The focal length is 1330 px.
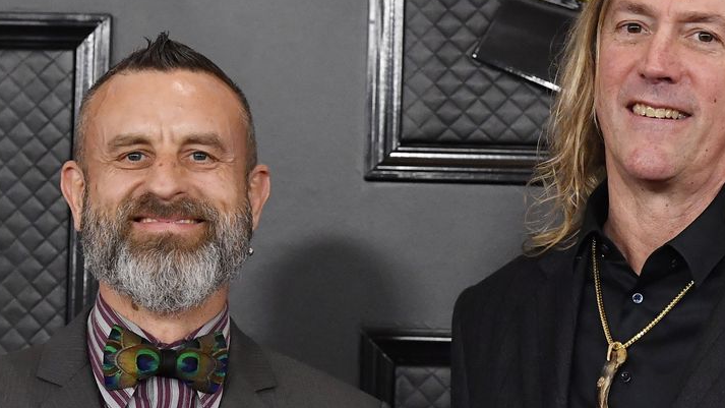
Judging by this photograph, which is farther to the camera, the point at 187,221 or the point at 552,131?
the point at 552,131

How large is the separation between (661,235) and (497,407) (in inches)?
12.8

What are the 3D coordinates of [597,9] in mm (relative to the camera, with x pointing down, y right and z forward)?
(-272, 329, 1863)

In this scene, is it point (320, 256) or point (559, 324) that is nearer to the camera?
point (559, 324)

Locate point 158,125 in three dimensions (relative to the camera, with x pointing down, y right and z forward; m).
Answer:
(-0.10, -0.26, 1.73)

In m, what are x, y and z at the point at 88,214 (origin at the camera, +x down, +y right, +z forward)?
(0.01, -0.36, 1.76)

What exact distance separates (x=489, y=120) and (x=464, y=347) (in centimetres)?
51

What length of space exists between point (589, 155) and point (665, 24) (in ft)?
0.94

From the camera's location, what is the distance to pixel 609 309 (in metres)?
1.73

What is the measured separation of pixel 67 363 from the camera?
171cm

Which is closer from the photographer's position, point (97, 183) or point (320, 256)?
point (97, 183)

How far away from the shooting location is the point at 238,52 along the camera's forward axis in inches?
91.6

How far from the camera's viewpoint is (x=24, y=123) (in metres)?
2.38

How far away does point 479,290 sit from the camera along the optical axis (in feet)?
6.42

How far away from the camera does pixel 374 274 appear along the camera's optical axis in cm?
231

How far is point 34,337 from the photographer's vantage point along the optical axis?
7.79 ft

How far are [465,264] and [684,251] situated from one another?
690 mm

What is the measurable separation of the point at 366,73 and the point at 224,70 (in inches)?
9.8

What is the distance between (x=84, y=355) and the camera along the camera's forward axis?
1.72 m

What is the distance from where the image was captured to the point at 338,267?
7.60 feet

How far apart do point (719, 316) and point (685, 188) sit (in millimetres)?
179
